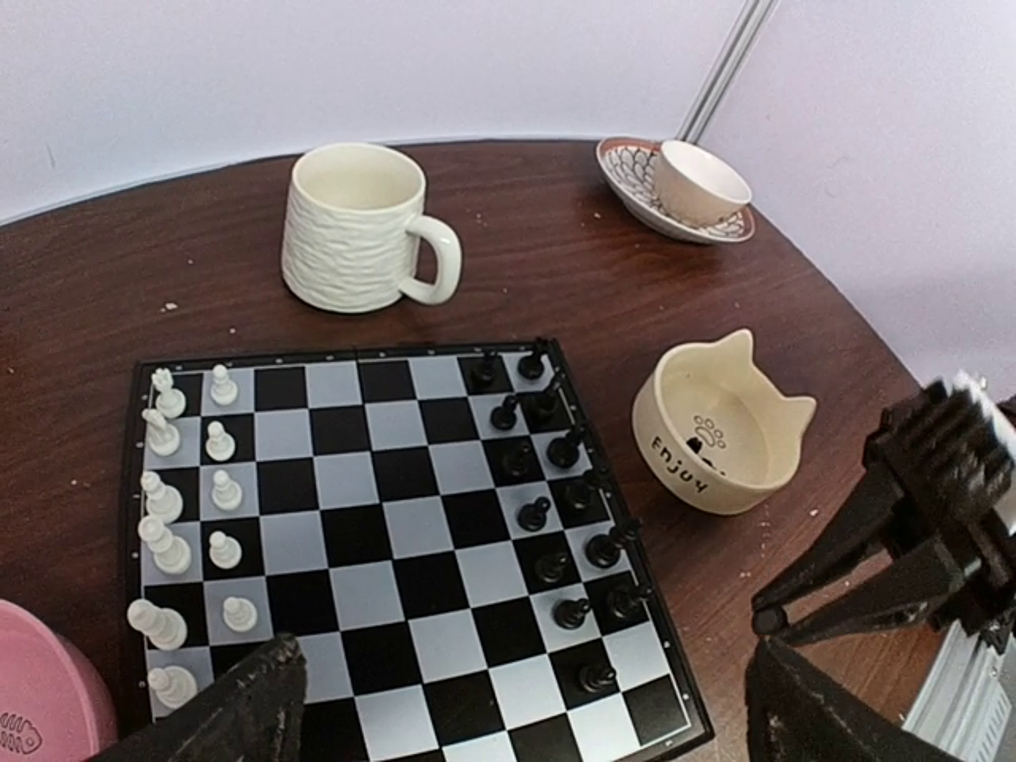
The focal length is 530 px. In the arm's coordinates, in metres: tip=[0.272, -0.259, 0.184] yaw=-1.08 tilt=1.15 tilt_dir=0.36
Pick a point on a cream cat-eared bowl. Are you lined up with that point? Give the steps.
Cream cat-eared bowl: at (723, 424)
Going straight down, the gripper lands at: (428, 727)
Gap right in the image ≈ 0.200 m
Gap up in the image ≈ 0.216 m
Image right, in the arm's axes = (cos(yaw), sin(yaw)) = (cos(-1.08), sin(-1.08)) = (0.471, -0.882)
Image up, in the arm's axes = (-sin(yaw), cos(yaw)) = (0.882, 0.471)
Move = gap right * image right + gap up * image up = 0.200 * (0.471, -0.882) + 0.216 * (0.882, 0.471) = (0.285, -0.075) m
Goal = tip + move = (0.272, -0.259) + (0.285, -0.075) = (0.557, -0.334) m
Length of the move = sqrt(0.285^2 + (-0.075)^2) = 0.295 m
Lined up (within 0.02 m)? 0.295 >= 0.02, so no
